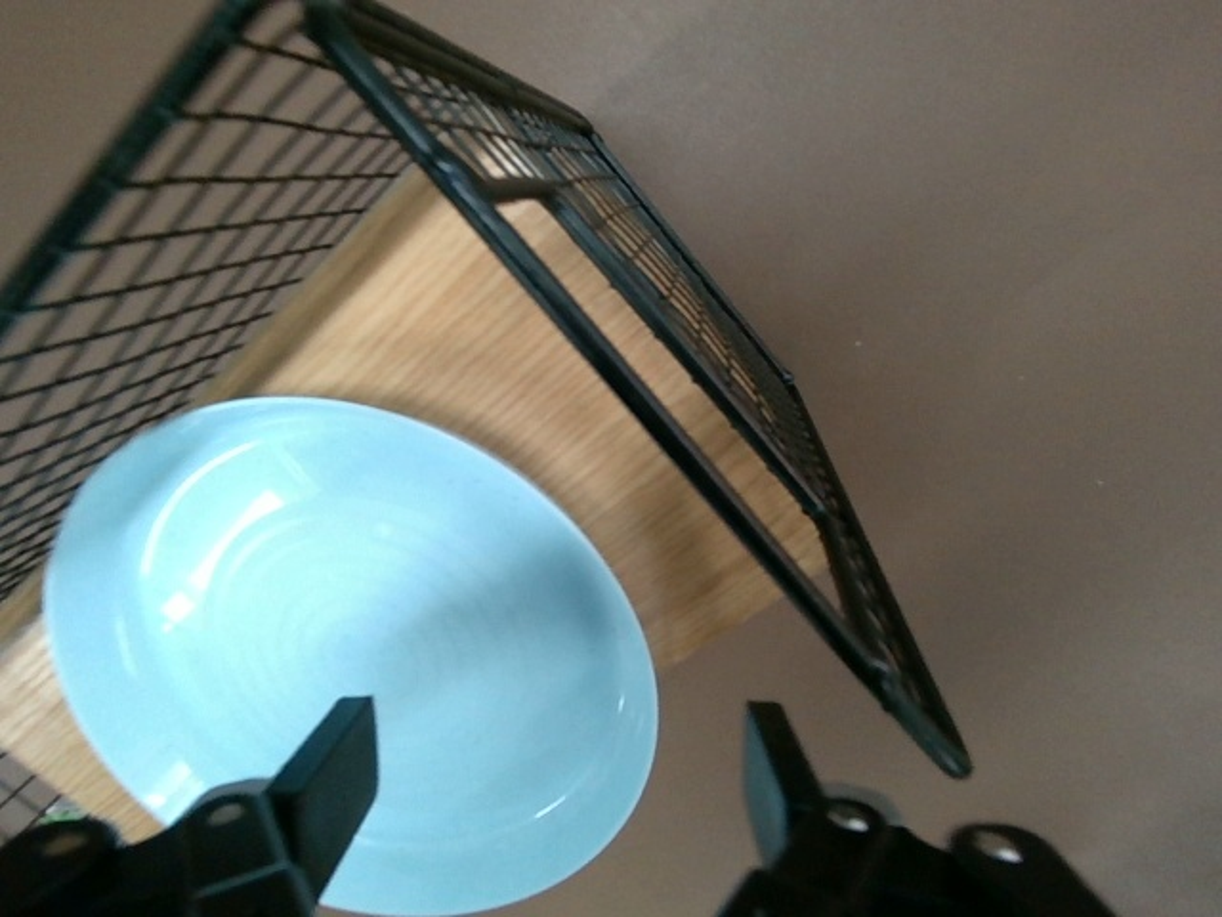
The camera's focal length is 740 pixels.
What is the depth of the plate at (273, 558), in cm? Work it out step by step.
Real span ≈ 17.9 cm
Edge pixels: (69, 507), (638, 795)
Span in the image = √((638 − 69)² + (795 − 507)²) = 638 px
Distance from the camera = focal length × real span / span in the image = 740 × 17.9 / 638 = 20.8 cm
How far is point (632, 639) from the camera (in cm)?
20.5
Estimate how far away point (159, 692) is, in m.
0.234
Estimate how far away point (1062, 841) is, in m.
0.436
